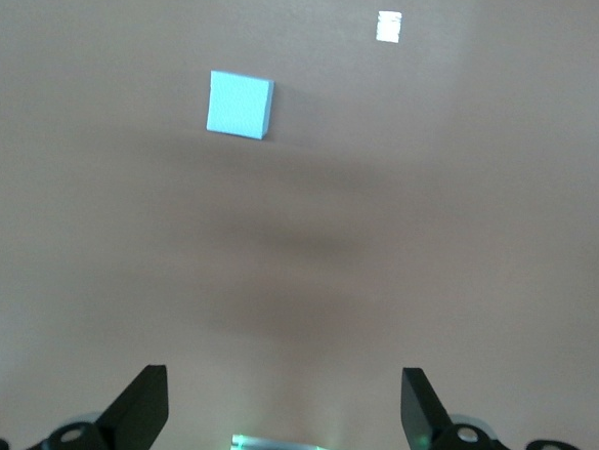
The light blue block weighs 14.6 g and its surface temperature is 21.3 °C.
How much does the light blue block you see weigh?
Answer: The light blue block weighs 14.6 g.
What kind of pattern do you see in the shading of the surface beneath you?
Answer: The surface is plain, with soft, blurry darker patches across its middle.
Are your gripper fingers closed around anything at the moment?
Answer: No, my gripper fingers are apart with nothing held between them.
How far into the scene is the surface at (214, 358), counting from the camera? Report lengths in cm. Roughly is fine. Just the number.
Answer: 61
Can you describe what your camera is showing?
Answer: I see a light blue block and a small white patch on a plain greyish-brown surface, with my two black gripper fingers at the bottom and the edge of a pale, teal-tinged item between them.
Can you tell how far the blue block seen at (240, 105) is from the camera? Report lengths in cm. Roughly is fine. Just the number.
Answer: 42
